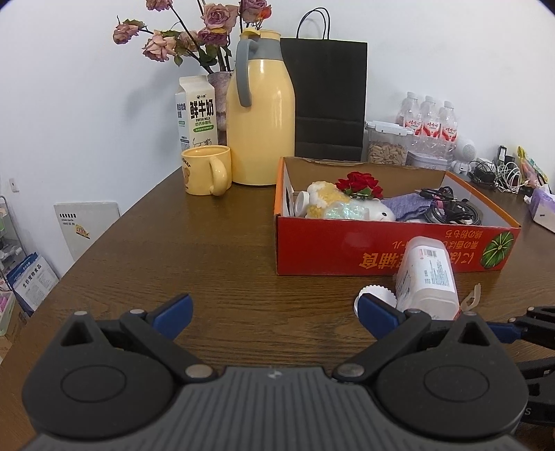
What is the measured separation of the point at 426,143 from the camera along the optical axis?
616mm

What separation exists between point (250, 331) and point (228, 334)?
20 mm

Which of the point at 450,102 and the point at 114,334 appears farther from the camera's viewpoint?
the point at 450,102

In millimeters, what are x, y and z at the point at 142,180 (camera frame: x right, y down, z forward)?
(-465, -181, 806)

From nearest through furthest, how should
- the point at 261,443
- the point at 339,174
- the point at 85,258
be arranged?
the point at 261,443 → the point at 85,258 → the point at 339,174

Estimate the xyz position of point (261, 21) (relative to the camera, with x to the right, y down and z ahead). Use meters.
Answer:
(-0.028, -0.402, 0.373)

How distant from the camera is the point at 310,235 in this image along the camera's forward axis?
245 millimetres

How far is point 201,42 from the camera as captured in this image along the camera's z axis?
1.545 feet

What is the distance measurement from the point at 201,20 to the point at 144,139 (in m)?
0.424

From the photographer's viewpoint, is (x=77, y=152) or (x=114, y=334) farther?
(x=77, y=152)

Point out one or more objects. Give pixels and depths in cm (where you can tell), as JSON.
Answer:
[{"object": "milk carton", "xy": [196, 111], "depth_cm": 51.4}, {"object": "yellow thermos jug", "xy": [260, 128], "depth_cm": 45.4}, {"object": "brown bench", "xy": [215, 263], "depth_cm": 29.8}, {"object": "yellow mug", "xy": [206, 170], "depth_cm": 44.4}, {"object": "black paper bag", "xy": [328, 101], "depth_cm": 54.8}, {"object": "purple tissue pack", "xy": [543, 207]}]

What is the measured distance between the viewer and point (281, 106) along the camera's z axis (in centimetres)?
44.9

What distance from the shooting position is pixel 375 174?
441 mm

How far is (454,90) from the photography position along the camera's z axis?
56.7 cm

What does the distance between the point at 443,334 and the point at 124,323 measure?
0.119 metres

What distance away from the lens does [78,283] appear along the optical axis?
0.829ft

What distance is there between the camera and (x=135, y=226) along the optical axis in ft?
1.226

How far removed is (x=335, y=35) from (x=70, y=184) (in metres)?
1.125
